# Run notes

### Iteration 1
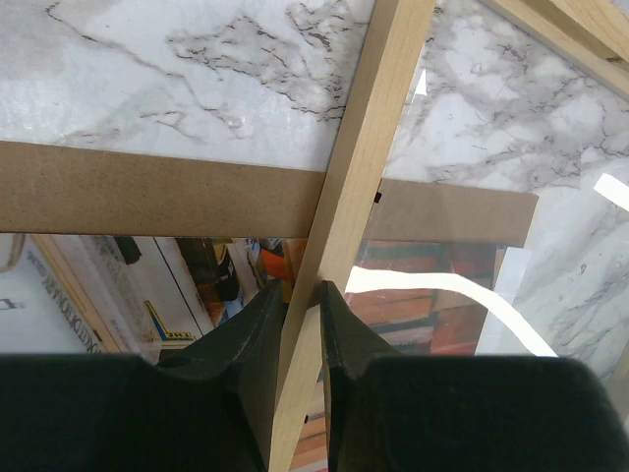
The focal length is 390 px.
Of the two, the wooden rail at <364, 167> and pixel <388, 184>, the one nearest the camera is the wooden rail at <364, 167>.
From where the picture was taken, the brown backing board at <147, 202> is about 130 mm away.

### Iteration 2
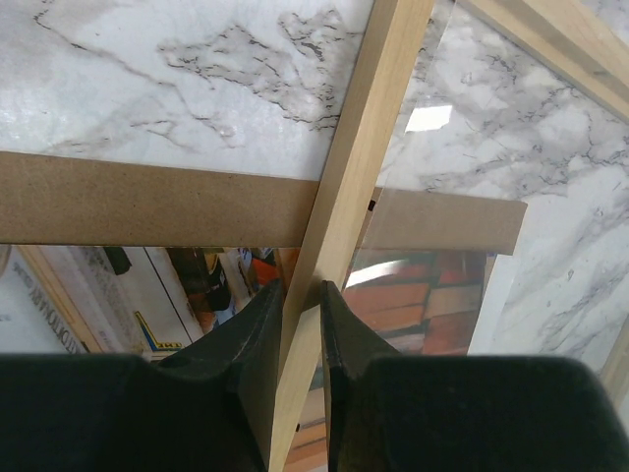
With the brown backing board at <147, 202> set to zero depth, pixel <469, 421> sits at -98 mm.
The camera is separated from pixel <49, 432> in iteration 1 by 30 mm.
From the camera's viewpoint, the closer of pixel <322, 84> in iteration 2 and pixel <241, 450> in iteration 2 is pixel <241, 450> in iteration 2.
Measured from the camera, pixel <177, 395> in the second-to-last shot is 46 mm away.
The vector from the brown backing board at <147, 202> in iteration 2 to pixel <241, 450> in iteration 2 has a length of 87 mm.
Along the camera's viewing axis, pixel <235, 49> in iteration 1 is 129 mm out.
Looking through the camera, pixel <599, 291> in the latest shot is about 284 mm away.
